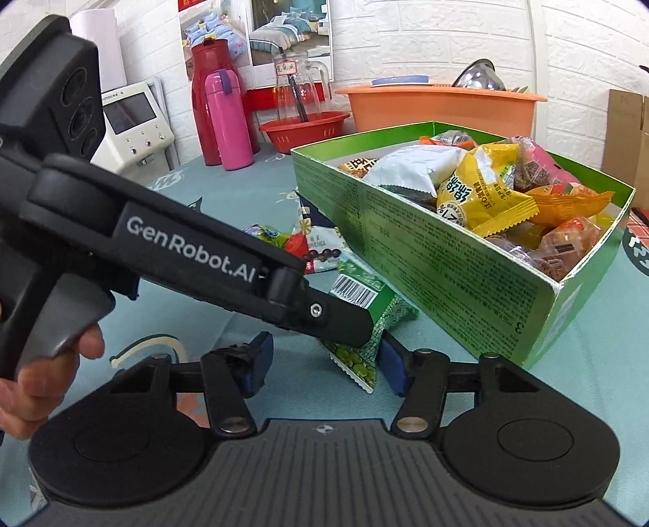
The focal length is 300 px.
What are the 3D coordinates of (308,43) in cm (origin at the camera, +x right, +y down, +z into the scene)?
(-3.6, -44.5, 49.3)

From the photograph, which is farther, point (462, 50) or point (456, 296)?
point (462, 50)

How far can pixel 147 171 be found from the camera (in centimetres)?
66.9

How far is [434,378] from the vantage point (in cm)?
7.5

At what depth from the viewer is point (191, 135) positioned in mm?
705

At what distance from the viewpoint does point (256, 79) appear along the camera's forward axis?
567 mm

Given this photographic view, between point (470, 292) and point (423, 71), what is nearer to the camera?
point (470, 292)

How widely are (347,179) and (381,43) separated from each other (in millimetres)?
485

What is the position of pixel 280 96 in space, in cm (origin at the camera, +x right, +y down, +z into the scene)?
(-8.9, -32.2, 51.6)

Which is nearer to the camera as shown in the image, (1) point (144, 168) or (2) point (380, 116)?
(2) point (380, 116)

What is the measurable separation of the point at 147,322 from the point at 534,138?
724 mm

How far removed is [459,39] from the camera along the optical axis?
429 millimetres

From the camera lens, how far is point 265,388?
0.15 meters

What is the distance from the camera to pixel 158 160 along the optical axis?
0.70 meters

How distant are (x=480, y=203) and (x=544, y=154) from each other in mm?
86

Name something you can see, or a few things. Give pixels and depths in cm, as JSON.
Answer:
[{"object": "pink flask", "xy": [227, 118], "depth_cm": 46.2}]

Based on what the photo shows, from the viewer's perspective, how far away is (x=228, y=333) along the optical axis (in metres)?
0.19

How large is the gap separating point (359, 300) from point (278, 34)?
24.49 inches
